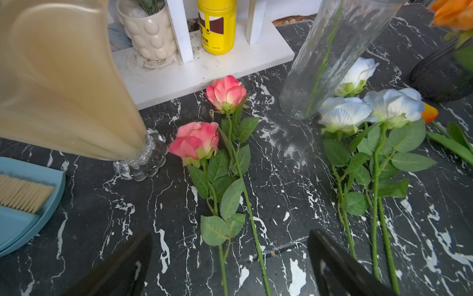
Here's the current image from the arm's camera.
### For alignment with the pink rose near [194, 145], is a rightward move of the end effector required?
No.

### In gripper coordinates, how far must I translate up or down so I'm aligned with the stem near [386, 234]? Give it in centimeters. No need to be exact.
The up/down move of the end effector in its own frame that lines it up with the stem near [386, 234] is 14 centimeters down.

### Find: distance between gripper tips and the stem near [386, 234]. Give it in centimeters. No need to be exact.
Roughly 29 centimeters.

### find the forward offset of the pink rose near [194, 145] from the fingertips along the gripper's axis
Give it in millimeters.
Around 164 millimeters to go.

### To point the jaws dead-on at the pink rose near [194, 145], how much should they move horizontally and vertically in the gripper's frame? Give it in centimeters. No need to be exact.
You'd move 6 centimeters to the left and 3 centimeters down.

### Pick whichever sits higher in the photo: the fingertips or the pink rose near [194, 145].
The pink rose near [194, 145] is higher in the photo.

